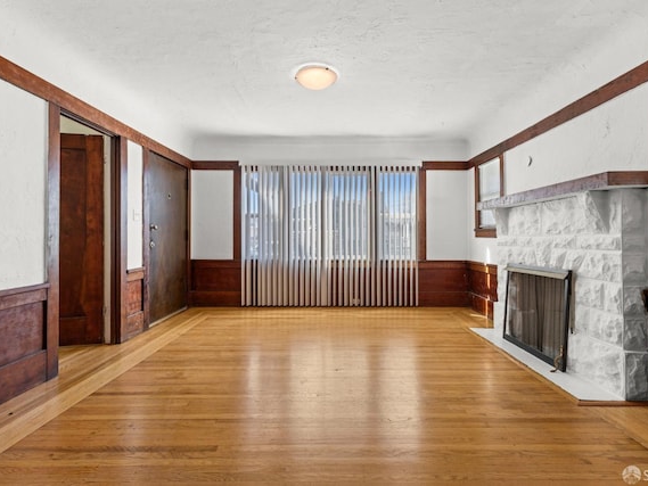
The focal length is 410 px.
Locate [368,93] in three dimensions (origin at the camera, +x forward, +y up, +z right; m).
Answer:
(4.41, 1.61, 0.48)

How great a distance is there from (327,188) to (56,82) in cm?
384

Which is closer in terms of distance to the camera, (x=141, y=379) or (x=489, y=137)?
(x=141, y=379)

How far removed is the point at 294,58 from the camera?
11.7ft

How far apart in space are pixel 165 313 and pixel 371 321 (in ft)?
9.22

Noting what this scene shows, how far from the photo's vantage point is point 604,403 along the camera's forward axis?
2608mm

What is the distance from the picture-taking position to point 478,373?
3.24 metres

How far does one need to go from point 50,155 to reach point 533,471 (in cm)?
381

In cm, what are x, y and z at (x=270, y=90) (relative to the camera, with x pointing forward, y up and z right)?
(434, 161, -56)

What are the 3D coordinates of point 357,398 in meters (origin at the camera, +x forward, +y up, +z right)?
(2.76, -1.05, 0.22)

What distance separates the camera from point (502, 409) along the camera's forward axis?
257cm

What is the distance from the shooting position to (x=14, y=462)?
203 centimetres

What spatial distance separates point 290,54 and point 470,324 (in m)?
3.70

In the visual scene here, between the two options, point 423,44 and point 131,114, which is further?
point 131,114

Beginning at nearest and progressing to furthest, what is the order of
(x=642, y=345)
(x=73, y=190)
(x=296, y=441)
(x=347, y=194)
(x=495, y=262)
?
(x=296, y=441), (x=642, y=345), (x=73, y=190), (x=495, y=262), (x=347, y=194)

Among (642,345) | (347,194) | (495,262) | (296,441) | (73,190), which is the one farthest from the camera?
(347,194)

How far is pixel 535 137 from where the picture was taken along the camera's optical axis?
4292mm

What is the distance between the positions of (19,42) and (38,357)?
2.27 m

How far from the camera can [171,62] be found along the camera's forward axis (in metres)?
3.67

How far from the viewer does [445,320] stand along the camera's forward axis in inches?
211

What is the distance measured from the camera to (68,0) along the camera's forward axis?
271 cm

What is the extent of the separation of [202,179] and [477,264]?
176 inches

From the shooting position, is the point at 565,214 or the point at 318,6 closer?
the point at 318,6
